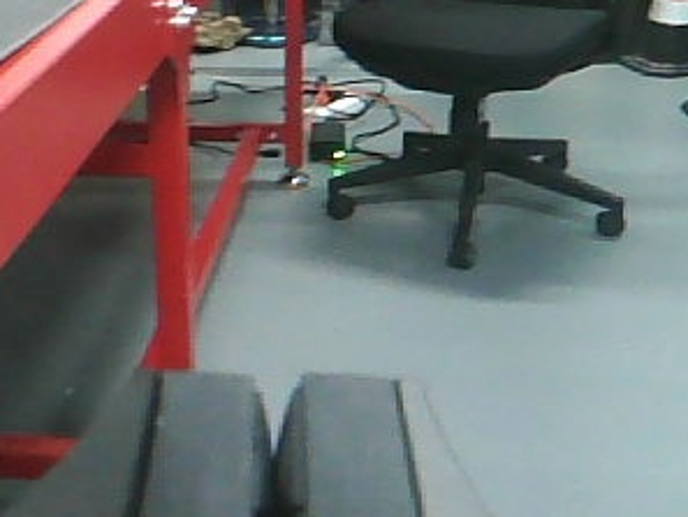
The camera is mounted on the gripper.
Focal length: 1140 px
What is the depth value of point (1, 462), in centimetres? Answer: 148.6 centimetres
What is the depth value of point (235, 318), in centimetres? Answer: 210.4 centimetres
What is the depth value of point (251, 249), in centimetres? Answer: 238.5 centimetres
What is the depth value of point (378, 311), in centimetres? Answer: 213.3 centimetres
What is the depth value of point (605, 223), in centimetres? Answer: 245.5 centimetres
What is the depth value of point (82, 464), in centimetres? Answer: 10.3 centimetres
